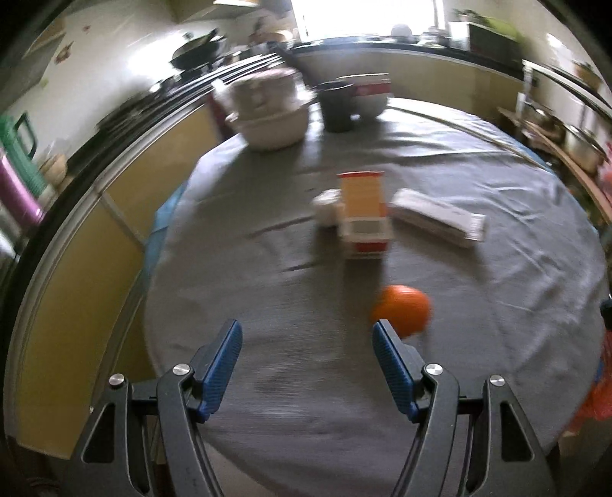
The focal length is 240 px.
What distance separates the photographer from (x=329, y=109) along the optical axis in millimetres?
400

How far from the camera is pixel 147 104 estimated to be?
418mm

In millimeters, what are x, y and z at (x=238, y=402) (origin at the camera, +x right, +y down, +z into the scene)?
(-60, 127, 179)

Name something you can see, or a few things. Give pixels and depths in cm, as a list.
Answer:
- grey worktop (497, 291): 19.0 cm

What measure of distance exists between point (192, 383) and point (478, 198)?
0.38m

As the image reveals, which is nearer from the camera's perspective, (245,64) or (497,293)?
(497,293)

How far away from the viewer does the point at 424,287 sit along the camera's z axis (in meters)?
0.21

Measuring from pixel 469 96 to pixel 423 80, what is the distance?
0.33 meters

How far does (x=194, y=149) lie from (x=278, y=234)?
0.47 metres

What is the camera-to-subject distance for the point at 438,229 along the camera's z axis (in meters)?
0.24

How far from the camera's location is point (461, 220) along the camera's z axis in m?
0.23

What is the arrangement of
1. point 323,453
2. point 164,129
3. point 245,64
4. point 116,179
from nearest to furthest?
point 323,453 → point 116,179 → point 164,129 → point 245,64

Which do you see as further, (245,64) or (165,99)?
(245,64)

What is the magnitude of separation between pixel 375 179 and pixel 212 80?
692 mm

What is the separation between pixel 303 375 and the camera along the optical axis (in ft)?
0.61

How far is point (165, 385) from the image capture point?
0.06m

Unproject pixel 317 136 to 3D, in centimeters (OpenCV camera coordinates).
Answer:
(2.4, -26.0, 43.6)

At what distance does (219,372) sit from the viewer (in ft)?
0.27
